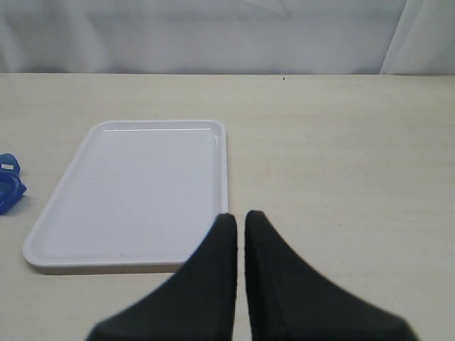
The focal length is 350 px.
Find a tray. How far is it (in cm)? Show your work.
Pixel: (139, 195)
Edge pixels: (51, 196), (227, 190)
Span in pixels = sqrt((227 - 51)^2 + (196 - 190)^2) = 176 px
True span ≈ 20.2 cm
Distance = focal length * true span / span in pixels = 350 * 20.2 / 176 = 40.2 cm
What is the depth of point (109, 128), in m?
0.534
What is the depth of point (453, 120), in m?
0.572
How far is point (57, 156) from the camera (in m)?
0.482
